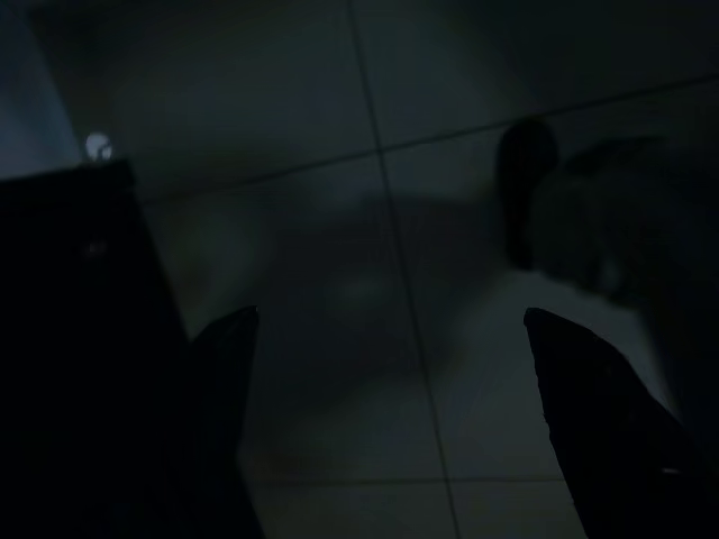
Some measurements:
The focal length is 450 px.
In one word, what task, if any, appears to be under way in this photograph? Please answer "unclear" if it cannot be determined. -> Unclear
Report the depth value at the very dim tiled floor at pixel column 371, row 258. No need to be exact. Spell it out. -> Fifty-nine centimetres
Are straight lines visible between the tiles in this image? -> Yes, straight lines are visible between the tiles.
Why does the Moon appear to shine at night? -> The Moon appears to shine because it reflects light from the Sun.
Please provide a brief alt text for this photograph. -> Dark view of a floor with shadowy objects
